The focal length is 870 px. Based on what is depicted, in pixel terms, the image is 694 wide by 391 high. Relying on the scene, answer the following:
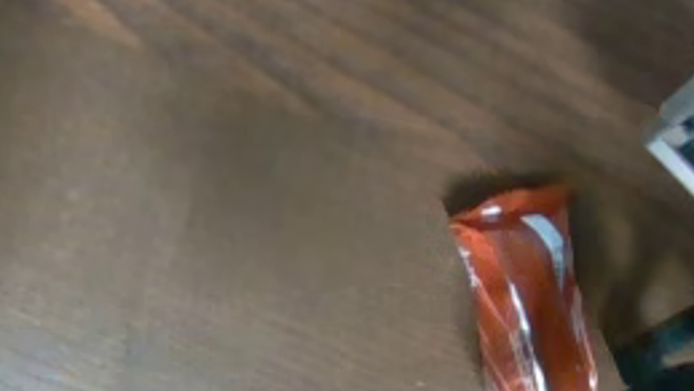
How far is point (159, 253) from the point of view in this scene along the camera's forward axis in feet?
1.07

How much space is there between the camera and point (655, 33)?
38.5cm

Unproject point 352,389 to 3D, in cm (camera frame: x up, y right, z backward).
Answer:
(-7.4, 0.1, -33.5)

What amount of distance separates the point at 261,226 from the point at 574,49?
14.6 cm

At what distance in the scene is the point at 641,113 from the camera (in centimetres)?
37.8

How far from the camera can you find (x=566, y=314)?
35.4 centimetres

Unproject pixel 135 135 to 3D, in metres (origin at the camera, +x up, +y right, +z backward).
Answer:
(0.024, -0.082, -0.333)

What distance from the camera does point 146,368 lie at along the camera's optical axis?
1.047 feet

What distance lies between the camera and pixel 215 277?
1.084 ft

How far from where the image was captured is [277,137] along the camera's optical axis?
1.131 feet

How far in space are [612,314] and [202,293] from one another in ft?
0.53

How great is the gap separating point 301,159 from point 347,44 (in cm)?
5.0

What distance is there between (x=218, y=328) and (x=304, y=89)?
3.92 inches

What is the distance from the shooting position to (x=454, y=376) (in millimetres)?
344

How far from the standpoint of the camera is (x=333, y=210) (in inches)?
13.57

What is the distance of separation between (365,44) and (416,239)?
8.0 centimetres

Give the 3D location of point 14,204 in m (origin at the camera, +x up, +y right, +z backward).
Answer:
(-0.003, -0.127, -0.318)
